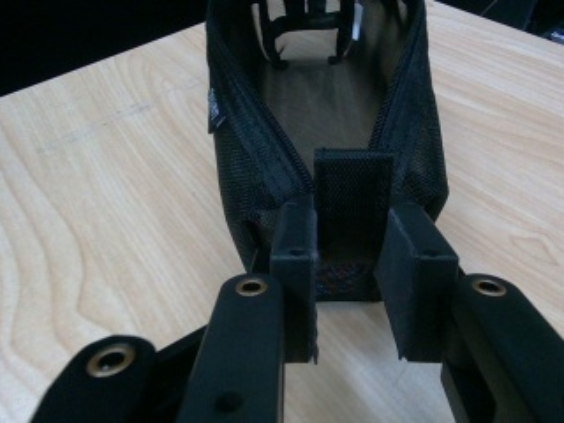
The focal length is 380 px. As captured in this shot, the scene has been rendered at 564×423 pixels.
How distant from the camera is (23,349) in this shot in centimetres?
15.4

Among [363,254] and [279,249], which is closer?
[279,249]

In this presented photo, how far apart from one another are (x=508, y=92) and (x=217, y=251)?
211 mm

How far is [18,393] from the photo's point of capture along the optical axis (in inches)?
5.64

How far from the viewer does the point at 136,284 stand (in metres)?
0.17

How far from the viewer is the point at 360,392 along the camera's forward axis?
132 mm

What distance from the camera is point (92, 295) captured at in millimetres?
167

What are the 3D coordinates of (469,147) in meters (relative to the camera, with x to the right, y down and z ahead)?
(0.106, -0.036, 0.208)

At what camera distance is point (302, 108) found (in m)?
0.23

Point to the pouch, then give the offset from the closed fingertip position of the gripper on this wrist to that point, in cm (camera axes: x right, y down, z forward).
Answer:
[325, 133], offset (0.8, -5.1, 10.6)

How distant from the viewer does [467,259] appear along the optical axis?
0.16 meters

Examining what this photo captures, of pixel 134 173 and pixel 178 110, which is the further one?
pixel 178 110

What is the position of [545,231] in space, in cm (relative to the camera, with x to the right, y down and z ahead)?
(12.2, 0.9, 16.8)

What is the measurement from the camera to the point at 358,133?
214 millimetres

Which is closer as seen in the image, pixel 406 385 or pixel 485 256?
pixel 406 385

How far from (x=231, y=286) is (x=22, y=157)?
0.22 m

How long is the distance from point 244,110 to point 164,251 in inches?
3.80

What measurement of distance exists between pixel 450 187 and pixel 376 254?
0.379 feet
